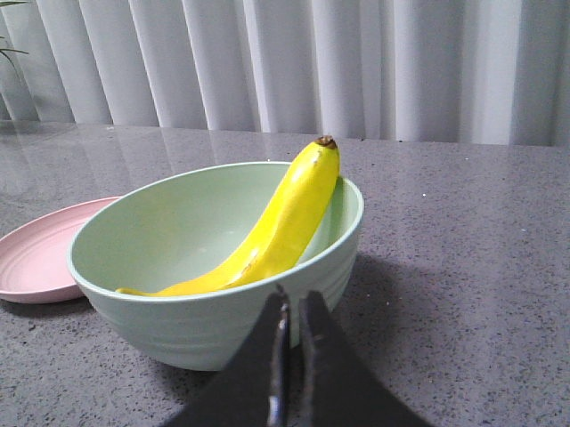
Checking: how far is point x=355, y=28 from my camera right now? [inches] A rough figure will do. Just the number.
26

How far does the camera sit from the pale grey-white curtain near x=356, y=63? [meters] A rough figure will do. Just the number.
0.69

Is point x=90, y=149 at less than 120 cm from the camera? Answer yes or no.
Yes

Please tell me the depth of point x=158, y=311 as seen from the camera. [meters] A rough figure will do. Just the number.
0.22

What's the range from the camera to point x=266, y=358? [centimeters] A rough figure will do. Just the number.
8

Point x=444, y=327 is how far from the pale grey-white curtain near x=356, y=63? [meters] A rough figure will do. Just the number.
0.50

